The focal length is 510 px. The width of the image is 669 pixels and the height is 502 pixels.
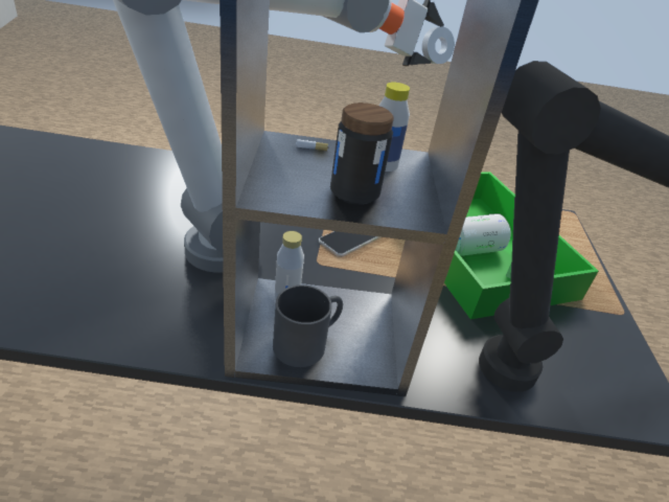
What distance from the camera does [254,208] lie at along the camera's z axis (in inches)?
22.82

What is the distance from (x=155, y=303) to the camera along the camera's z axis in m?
0.86

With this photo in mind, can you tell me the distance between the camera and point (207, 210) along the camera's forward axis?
87.6 cm

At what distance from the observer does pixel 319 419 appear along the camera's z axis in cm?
169.9

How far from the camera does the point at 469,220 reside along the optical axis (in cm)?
103.7

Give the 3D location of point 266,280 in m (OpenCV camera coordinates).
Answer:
(-0.123, 0.054, 0.914)

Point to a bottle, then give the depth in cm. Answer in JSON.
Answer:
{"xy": [289, 263], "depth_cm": 82.1}

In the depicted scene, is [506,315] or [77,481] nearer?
[506,315]

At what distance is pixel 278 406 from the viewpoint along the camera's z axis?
1.72 meters

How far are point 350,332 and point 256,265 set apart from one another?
0.20 meters

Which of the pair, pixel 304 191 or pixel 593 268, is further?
pixel 593 268

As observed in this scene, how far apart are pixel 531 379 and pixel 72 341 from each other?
0.71m

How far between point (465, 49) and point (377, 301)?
454mm

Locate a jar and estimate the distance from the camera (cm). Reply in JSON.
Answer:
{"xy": [483, 235], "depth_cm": 102.7}

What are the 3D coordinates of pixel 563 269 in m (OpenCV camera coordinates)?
(0.467, 0.037, 1.036)

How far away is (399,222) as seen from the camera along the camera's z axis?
594mm

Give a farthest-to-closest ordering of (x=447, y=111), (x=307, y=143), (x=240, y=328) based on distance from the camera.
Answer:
(x=240, y=328) → (x=307, y=143) → (x=447, y=111)

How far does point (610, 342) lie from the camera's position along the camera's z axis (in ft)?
3.02

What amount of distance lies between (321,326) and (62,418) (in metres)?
1.27
